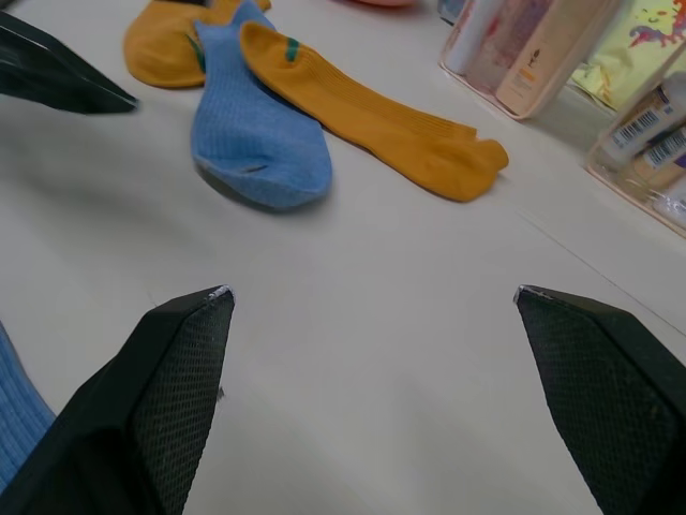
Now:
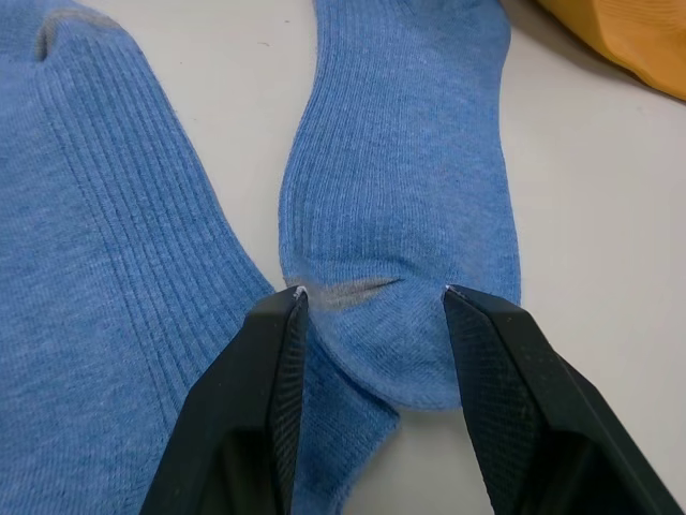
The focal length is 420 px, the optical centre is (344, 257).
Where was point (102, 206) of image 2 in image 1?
out of view
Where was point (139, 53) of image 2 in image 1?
out of view
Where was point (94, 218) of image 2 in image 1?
out of view
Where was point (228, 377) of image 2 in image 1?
on the gripper
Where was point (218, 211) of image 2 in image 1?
[17, 379]
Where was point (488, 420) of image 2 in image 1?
on the gripper
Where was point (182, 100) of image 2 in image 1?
out of view
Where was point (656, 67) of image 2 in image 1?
[419, 178]
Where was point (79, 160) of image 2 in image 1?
out of view
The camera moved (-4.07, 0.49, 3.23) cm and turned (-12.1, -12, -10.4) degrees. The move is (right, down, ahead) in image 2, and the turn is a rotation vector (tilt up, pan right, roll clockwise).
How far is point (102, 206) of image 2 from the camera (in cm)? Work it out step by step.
Match in image 1: out of view, so can't triangulate
Depth by eye ≈ 11.7 cm
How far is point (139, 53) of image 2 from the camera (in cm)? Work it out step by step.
Match in image 1: out of view, so can't triangulate
Depth by eye ≈ 14.6 cm
